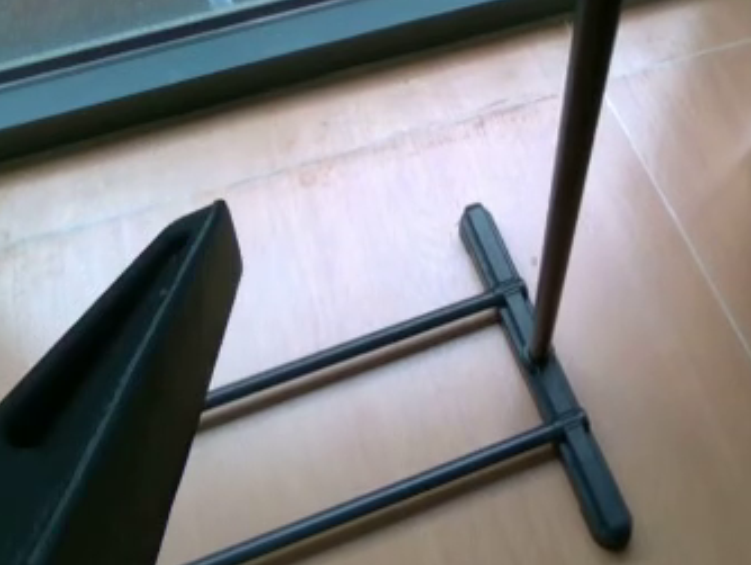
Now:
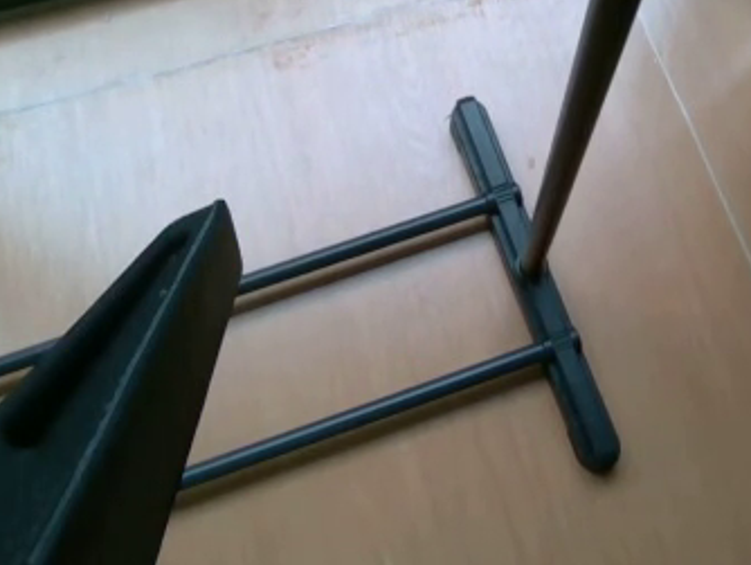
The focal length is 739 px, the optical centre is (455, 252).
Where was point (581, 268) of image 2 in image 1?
[586, 354]
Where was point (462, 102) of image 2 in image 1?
[469, 208]
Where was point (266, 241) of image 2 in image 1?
[293, 341]
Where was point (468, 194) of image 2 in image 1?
[478, 290]
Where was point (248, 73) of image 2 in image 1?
[277, 191]
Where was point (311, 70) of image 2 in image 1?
[333, 187]
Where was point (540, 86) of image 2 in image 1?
[539, 194]
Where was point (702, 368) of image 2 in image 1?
[706, 444]
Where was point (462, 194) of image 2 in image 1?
[472, 290]
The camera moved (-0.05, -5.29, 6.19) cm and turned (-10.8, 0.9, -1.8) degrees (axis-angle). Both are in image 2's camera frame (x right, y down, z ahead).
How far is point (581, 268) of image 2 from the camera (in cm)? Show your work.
Match in image 1: (586, 354)
Lens distortion: small
Corrected for the turn = (586, 354) rotated by (10.8, -0.9, 1.8) degrees = (572, 218)
Parallax in y = 218 - 268 = -50 px
Pixels from centre = 218 - 252 = -34 px
Depth = (focal length * move down - pixels from centre * move ahead) / parallax = (739 * (-5.29) - (-34) * 6.19) / (-50) = (-3909.31 - (-210.46)) / (-50) = -3698.85 / (-50) = 74.0 cm
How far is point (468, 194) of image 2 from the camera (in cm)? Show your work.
Match in image 1: (478, 290)
Lens distortion: small
Corrected for the turn = (478, 290) rotated by (10.8, -0.9, 1.8) degrees = (467, 151)
Parallax in y = 151 - 194 = -43 px
Pixels from centre = 151 - 252 = -101 px
Depth = (focal length * move down - pixels from centre * move ahead) / parallax = (739 * (-5.29) - (-101) * 6.19) / (-43) = (-3909.31 - (-625.19)) / (-43) = -3284.12 / (-43) = 76.4 cm
